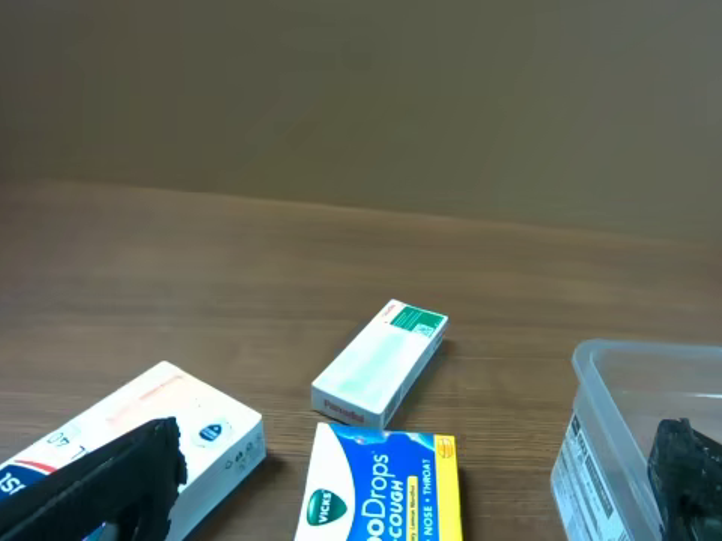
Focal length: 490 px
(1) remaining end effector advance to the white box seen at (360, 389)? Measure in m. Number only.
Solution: 0.171
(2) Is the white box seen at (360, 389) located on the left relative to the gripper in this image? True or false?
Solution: True.
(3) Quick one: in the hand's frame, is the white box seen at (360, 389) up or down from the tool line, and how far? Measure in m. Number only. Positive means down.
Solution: 0.129
